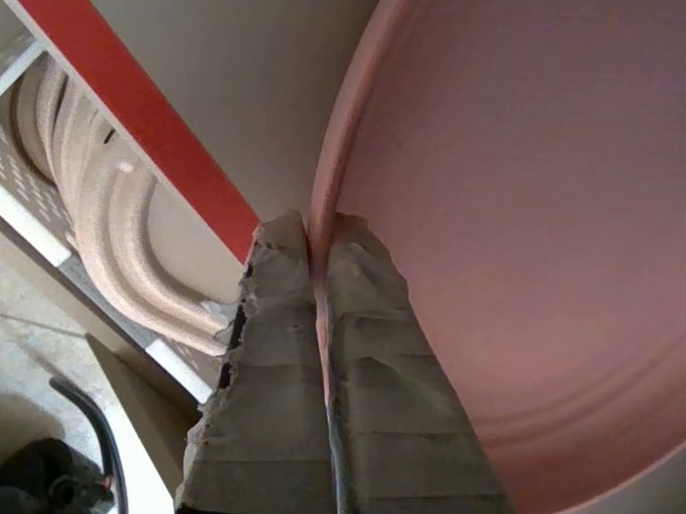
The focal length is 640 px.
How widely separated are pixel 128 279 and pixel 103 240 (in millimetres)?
18

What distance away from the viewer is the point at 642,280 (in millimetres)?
212

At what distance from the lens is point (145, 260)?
0.753 feet

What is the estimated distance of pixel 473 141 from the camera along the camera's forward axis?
0.16m

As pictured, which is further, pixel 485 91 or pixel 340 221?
pixel 485 91

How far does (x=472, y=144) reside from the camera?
159 mm

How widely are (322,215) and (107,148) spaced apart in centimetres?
12.2

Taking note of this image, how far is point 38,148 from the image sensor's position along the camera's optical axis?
30.7 centimetres

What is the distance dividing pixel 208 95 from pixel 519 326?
12.1 cm

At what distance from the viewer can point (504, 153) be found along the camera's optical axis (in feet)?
0.54

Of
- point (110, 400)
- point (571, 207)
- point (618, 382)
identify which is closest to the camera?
point (571, 207)

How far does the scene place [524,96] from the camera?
0.524 feet

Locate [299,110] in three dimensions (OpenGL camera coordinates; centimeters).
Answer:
(-0.9, 2.8, -12.6)

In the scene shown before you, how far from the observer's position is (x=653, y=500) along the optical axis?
311 mm

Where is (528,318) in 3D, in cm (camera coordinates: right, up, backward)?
(5.4, -1.8, -19.5)

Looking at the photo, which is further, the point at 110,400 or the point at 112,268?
the point at 110,400
